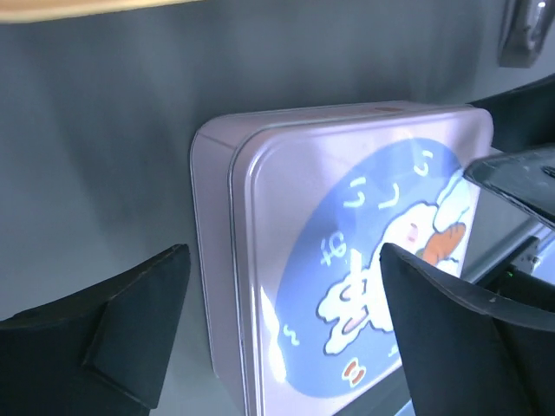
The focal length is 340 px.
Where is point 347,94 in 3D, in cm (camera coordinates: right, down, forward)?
(4.1, -7.1, 21.2)

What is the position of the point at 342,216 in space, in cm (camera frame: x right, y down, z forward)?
(2.7, 0.3, 15.4)

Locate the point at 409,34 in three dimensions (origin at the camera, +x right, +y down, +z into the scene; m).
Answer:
(0.086, -0.117, 0.225)

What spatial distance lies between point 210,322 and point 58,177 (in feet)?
0.376

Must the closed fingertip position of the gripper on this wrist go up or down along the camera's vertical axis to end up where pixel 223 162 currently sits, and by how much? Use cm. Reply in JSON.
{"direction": "up", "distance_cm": 3.7}

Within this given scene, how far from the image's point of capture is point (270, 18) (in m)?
0.169

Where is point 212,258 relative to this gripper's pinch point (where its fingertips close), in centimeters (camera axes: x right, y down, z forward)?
(-3.5, 0.6, 1.9)

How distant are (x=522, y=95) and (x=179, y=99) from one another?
0.230m

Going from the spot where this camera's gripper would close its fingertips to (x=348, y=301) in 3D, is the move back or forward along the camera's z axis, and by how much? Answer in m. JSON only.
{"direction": "forward", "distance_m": 0.031}

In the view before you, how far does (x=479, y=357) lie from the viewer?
7.3 cm

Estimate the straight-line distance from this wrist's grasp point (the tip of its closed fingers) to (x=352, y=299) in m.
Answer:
0.057

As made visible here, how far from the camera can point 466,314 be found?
78 millimetres

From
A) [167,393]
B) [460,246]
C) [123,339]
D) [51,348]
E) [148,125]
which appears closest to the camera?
[51,348]

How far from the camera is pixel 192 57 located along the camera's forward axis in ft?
0.505

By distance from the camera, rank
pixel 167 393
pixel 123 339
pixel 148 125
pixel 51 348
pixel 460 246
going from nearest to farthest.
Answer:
pixel 51 348 → pixel 123 339 → pixel 148 125 → pixel 167 393 → pixel 460 246

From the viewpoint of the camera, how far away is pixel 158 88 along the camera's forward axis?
0.150m

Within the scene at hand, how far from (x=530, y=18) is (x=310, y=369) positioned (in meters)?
0.326

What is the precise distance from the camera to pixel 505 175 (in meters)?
0.178

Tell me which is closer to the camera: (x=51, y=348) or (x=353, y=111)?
(x=51, y=348)

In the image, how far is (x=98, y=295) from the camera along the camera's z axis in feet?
0.291

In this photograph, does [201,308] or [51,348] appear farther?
[201,308]

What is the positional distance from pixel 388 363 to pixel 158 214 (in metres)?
0.180

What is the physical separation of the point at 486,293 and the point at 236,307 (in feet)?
0.331

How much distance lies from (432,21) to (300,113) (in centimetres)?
14.2

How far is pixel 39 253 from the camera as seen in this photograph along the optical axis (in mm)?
144

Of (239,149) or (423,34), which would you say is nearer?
(239,149)

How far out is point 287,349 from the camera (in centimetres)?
16.6
